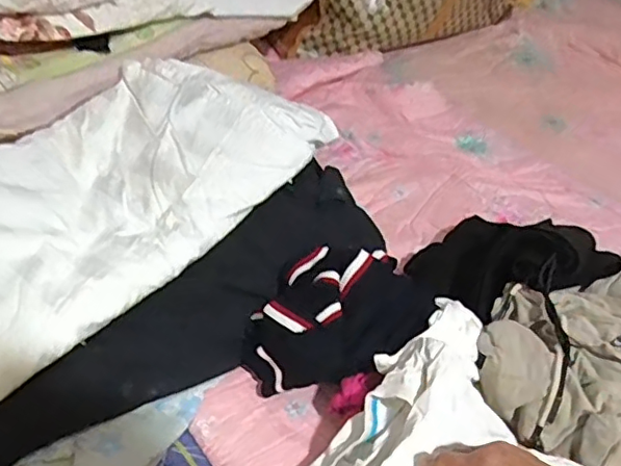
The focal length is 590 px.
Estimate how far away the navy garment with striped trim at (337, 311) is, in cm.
72.6
